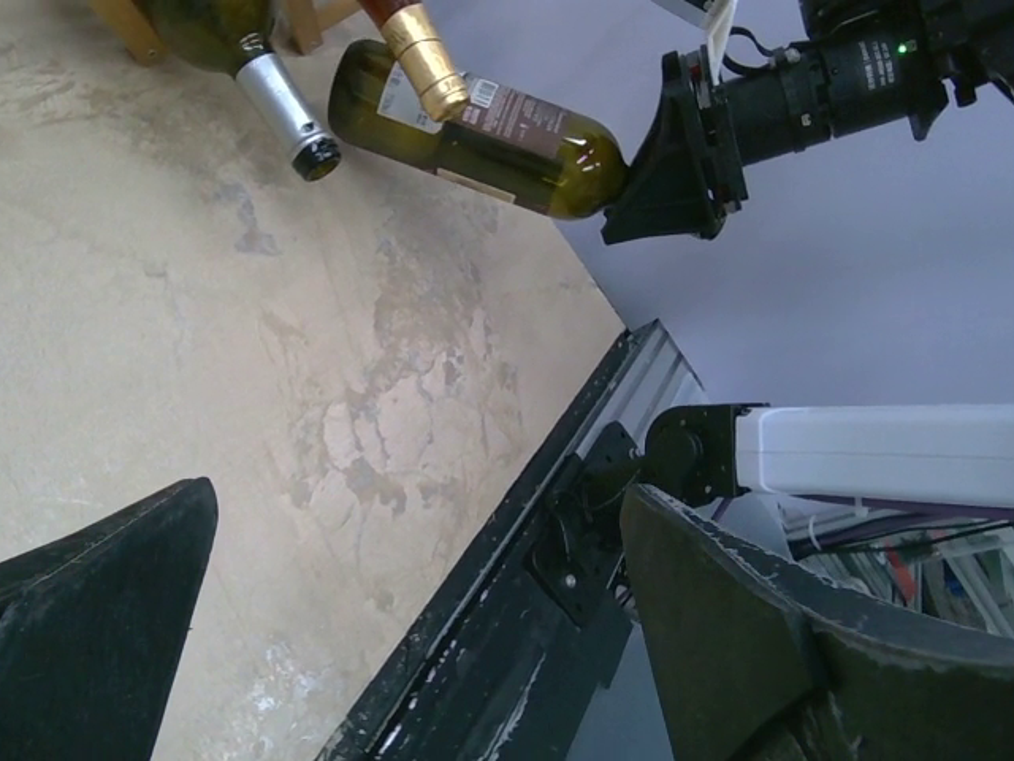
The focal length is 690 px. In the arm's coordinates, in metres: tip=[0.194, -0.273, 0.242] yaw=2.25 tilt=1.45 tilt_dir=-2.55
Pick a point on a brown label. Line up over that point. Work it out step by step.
Brown label: at (514, 118)
Going straight down, the gripper lands at: (103, 660)
Gap right in the image ≈ 0.132 m
Gap up in the image ≈ 0.342 m
Image right, in the arm's axes = (cos(yaw), sin(yaw)) = (cos(2.25), sin(2.25)) = (-0.628, 0.778)
Image up, in the arm's axes = (-sin(yaw), cos(yaw)) = (-0.778, -0.628)
Move = gap right × image right + gap up × image up = 0.132 × (-0.628, 0.778) + 0.342 × (-0.778, -0.628) = (-0.349, -0.112) m
New position = tip + move = (0.194, -0.273) + (-0.349, -0.112) = (-0.155, -0.385) m
Length of the move = √((-0.349)² + (-0.112)²) = 0.367 m
Lined up already (within 0.02 m)? 0.367 ≥ 0.02, so no
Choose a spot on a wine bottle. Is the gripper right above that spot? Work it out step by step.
Wine bottle: at (449, 95)
Going straight down, the gripper lands at: (103, 660)
Gap right in the image ≈ 0.071 m
Gap up in the image ≈ 0.305 m
Image right, in the arm's axes = (cos(yaw), sin(yaw)) = (cos(2.25), sin(2.25)) = (-0.628, 0.778)
Image up, in the arm's axes = (-sin(yaw), cos(yaw)) = (-0.778, -0.628)
Move = gap right × image right + gap up × image up = 0.071 × (-0.628, 0.778) + 0.305 × (-0.778, -0.628) = (-0.282, -0.136) m
New position = tip + move = (0.194, -0.273) + (-0.282, -0.136) = (-0.088, -0.409) m
Length of the move = √((-0.282)² + (-0.136)²) = 0.313 m
Lined up (within 0.02 m)? 0.313 ≥ 0.02, so no
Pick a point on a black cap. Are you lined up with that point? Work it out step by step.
Black cap: at (317, 157)
Going straight down, the gripper lands at: (103, 660)
Gap right in the image ≈ 0.019 m
Gap up in the image ≈ 0.257 m
Image right, in the arm's axes = (cos(yaw), sin(yaw)) = (cos(2.25), sin(2.25)) = (-0.628, 0.778)
Image up, in the arm's axes = (-sin(yaw), cos(yaw)) = (-0.778, -0.628)
Move = gap right × image right + gap up × image up = 0.019 × (-0.628, 0.778) + 0.257 × (-0.778, -0.628) = (-0.212, -0.147) m
New position = tip + move = (0.194, -0.273) + (-0.212, -0.147) = (-0.018, -0.420) m
Length of the move = √((-0.212)² + (-0.147)²) = 0.258 m
Lined up (within 0.02 m)? 0.258 ≥ 0.02, so no
